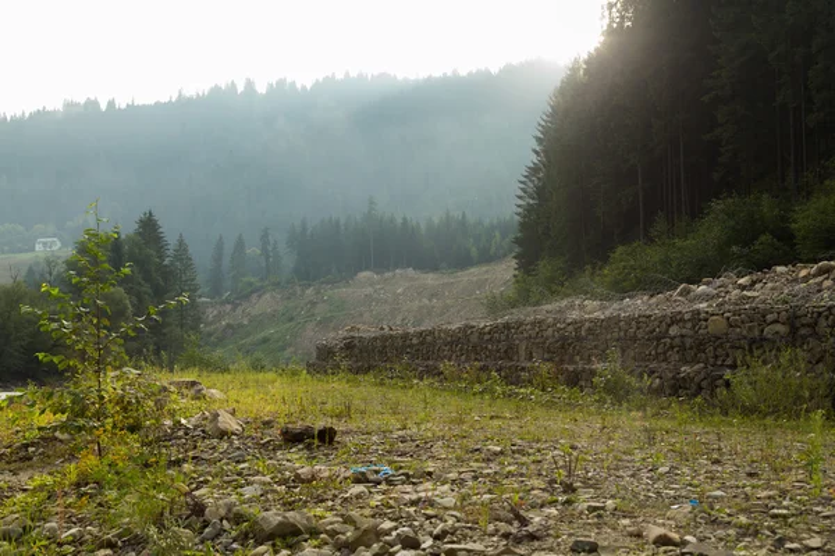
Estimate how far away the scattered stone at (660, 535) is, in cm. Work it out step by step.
Opposite edges: (643, 532), (681, 543)
True span ≈ 20.9 cm
Apparent span = √((681 − 643)² + (543 − 532)²) = 40 px
Focal length ≈ 610 px
Depth = focal length × true span ÷ apparent span = 610 × 20.9 ÷ 40 = 318.7 cm
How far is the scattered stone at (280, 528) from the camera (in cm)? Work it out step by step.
Opposite edges: (253, 528), (313, 520)
True span ≈ 37.9 cm
Apparent span = √((313 − 253)² + (528 − 520)²) = 61 px
Depth = focal length × true span ÷ apparent span = 610 × 37.9 ÷ 61 = 379.0 cm
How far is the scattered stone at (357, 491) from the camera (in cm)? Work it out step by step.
Opposite edges: (345, 494), (369, 491)
True span ≈ 17.4 cm
Apparent span = √((369 − 345)² + (494 − 491)²) = 24 px
Depth = focal length × true span ÷ apparent span = 610 × 17.4 ÷ 24 = 442.2 cm
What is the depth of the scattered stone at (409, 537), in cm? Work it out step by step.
Opposite edges: (395, 538), (419, 538)
True span ≈ 13.5 cm
Apparent span = 419 − 395 = 24 px
Depth = focal length × true span ÷ apparent span = 610 × 13.5 ÷ 24 = 343.1 cm
